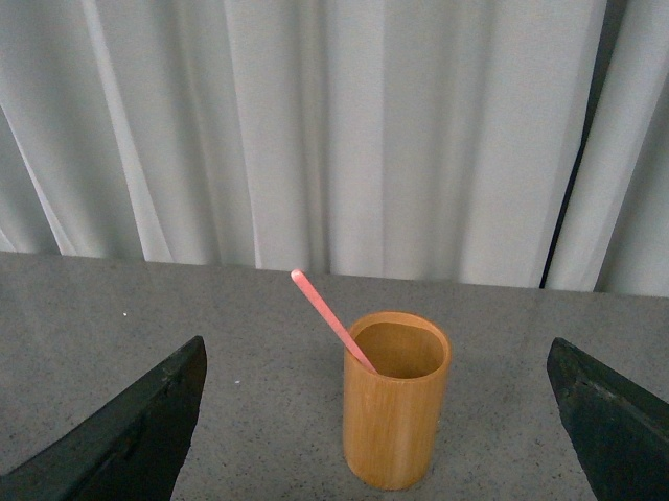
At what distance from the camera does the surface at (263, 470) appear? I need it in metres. 0.368 metres.
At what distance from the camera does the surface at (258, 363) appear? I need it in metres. 0.481 metres.
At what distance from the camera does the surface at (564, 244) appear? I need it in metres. 0.578 metres.
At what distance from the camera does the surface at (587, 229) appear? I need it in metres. 0.550 metres.
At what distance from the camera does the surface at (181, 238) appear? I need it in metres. 0.659 metres.
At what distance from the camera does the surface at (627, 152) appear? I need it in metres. 0.490 metres.
